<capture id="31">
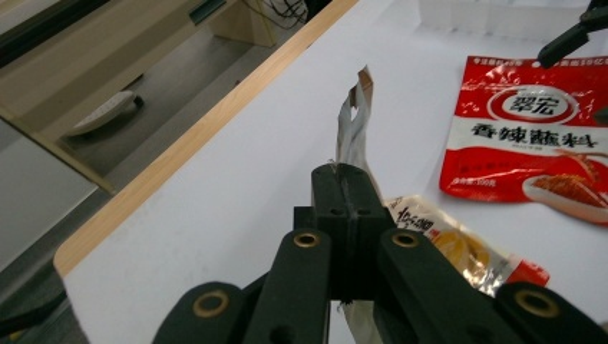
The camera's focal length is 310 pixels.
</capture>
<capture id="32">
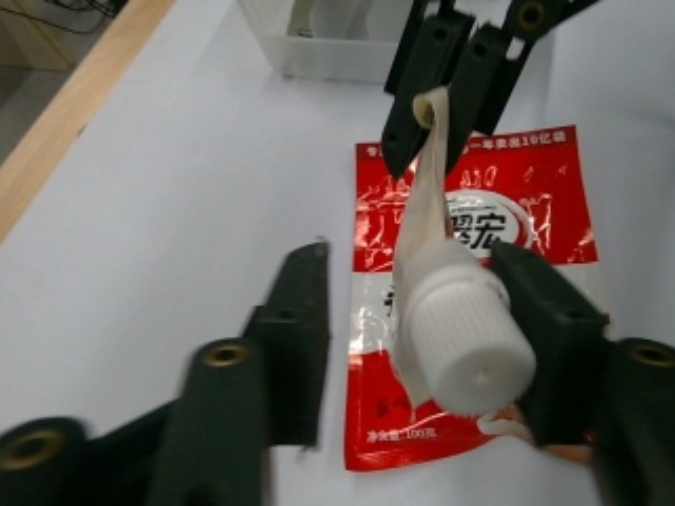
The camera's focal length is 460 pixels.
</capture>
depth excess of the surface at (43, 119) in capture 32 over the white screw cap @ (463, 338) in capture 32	412 millimetres
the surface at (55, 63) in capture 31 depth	1104 millimetres
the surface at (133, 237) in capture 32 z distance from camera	363 millimetres
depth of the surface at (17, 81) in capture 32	1524 millimetres
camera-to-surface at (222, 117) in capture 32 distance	407 millimetres
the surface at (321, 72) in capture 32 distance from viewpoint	394 millimetres
